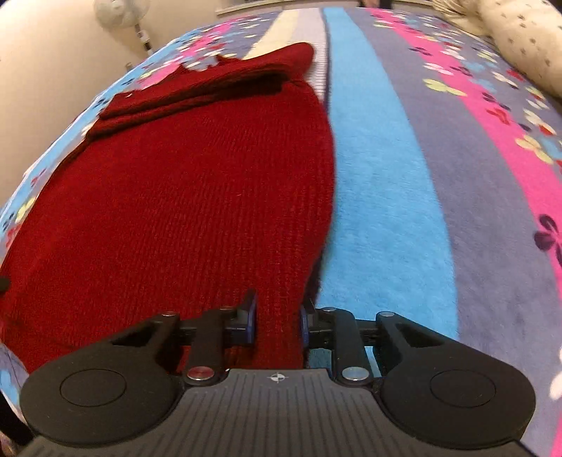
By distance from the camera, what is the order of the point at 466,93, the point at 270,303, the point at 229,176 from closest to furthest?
the point at 270,303, the point at 229,176, the point at 466,93

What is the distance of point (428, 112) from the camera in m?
0.288

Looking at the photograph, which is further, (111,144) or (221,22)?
(221,22)

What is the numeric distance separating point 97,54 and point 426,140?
214.0 centimetres

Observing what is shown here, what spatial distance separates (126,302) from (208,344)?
0.409 feet

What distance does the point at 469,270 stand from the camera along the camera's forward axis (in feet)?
0.528

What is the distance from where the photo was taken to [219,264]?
0.550ft

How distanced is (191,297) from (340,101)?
307 mm

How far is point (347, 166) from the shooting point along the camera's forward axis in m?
0.240

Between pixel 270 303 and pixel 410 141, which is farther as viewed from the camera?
pixel 410 141

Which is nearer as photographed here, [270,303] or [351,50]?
[270,303]

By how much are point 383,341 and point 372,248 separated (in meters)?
0.117

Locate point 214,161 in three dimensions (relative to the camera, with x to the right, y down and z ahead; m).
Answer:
(-0.067, -0.077, 0.262)

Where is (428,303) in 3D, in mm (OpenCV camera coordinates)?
(102, 47, 155)

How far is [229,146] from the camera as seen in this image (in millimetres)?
273

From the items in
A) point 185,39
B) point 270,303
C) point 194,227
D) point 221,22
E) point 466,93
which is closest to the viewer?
point 270,303

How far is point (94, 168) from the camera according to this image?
0.324m

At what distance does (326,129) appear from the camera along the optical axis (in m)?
0.249

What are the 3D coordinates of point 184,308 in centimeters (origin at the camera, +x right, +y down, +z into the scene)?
(-5.8, 4.5, 15.1)

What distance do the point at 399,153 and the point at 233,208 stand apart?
176 mm

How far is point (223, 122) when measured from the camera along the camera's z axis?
0.308 m

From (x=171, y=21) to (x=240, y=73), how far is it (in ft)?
6.402

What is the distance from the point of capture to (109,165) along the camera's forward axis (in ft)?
1.037
